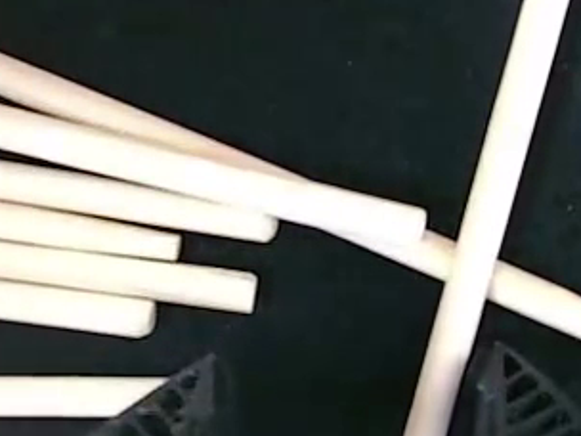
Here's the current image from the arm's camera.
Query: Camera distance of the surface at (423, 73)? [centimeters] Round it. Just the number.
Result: 13
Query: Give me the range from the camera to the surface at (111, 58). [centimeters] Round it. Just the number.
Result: 13
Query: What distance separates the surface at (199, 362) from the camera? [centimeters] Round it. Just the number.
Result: 12
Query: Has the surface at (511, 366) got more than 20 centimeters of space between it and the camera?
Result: No.
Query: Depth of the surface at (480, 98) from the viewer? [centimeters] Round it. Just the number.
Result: 13
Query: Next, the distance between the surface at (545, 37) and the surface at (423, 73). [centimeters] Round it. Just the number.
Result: 2
